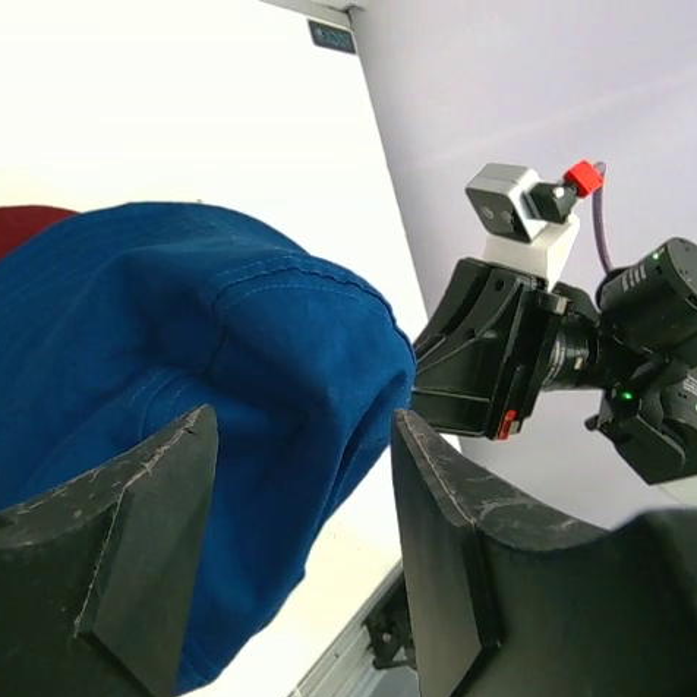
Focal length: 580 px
gripper to the hat at column 22, row 333: go left or go right?

left

Work out how far the hat at column 22, row 333 is from the camera's viewpoint. Report lengths in mm. Just the number.

230

